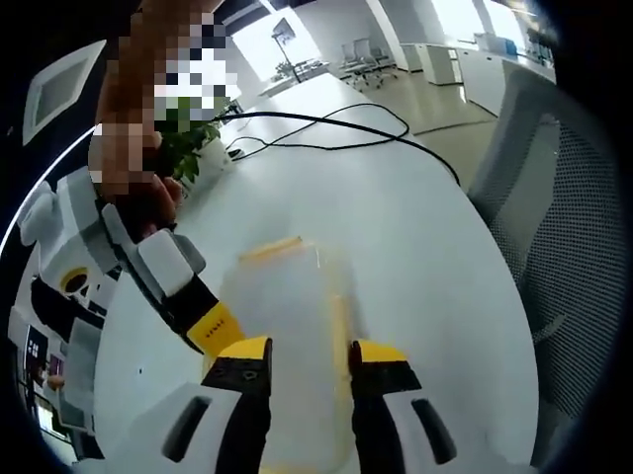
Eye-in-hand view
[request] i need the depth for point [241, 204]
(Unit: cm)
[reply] Around 40.7 cm.
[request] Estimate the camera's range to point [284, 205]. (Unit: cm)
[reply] Close to 33.6 cm.
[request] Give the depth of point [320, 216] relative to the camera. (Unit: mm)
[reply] Looks like 284 mm.
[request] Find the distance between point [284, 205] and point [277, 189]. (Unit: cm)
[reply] 6.3 cm or so.
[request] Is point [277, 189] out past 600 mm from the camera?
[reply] No.
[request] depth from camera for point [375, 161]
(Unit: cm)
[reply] Approximately 30.8 cm.
